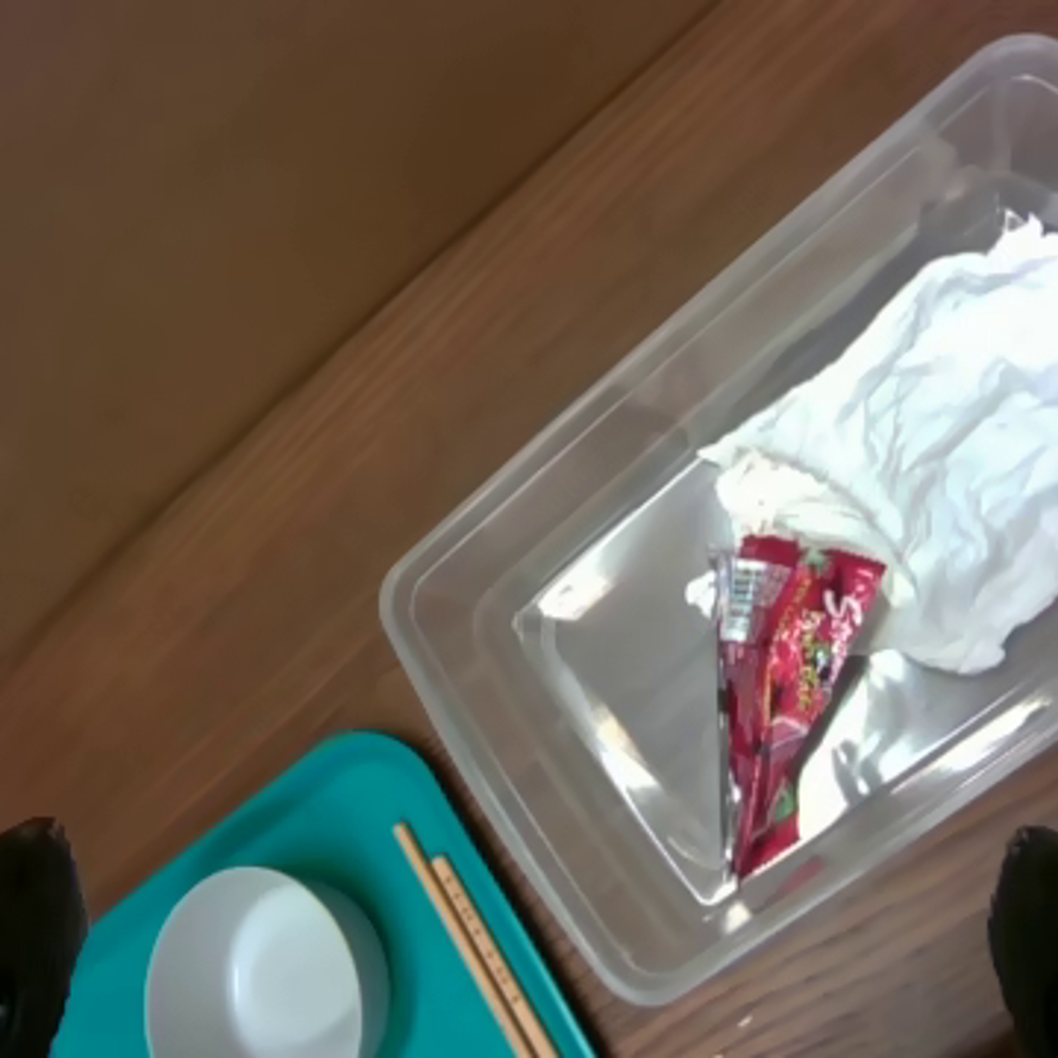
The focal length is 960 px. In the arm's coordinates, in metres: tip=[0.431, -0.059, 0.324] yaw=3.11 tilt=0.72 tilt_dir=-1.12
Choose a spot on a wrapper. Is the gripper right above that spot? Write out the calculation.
Wrapper: pixel (794, 677)
Where the gripper would land: (836, 757)
Error right in the image ≈ -0.009 m
Error up in the image ≈ 0.032 m
Image right, in the arm's axes = (cos(yaw), sin(yaw)) = (cos(3.11), sin(3.11)) = (-1.000, 0.032)
Image up, in the arm's axes = (-sin(yaw), cos(yaw)) = (-0.032, -1.000)
Move = error right × image right + error up × image up = -0.009 × (-1.000, 0.032) + 0.032 × (-0.032, -1.000) = (0.008, -0.032) m
Target = tip + move = (0.431, -0.059) + (0.008, -0.032) = (0.439, -0.091) m
Length of the move = √(0.008² + (-0.032)²) = 0.033 m
Lined up (within 0.02 m)? 0.033 ≥ 0.02, so no
